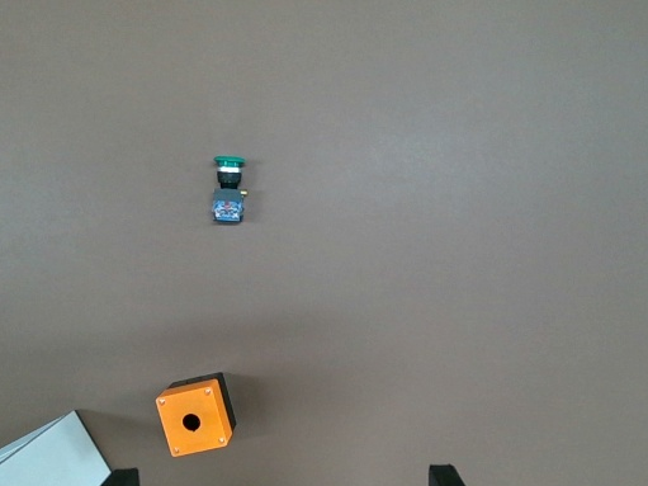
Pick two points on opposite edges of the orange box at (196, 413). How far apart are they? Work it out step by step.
Actual size ≈ 8.8 cm
Opposite edges: (188, 380), (205, 449)
Apparent size = sqrt((205 - 188)^2 + (449 - 380)^2) = 71 px
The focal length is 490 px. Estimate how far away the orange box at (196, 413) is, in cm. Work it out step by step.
Depth = focal length * actual size / apparent size = 490 * 8.8 / 71 = 60.7 cm
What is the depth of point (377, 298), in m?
0.63
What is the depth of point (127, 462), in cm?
67.1
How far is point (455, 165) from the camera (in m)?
0.60
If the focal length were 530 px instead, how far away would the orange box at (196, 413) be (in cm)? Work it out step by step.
Depth = focal length * actual size / apparent size = 530 * 8.8 / 71 = 65.7 cm
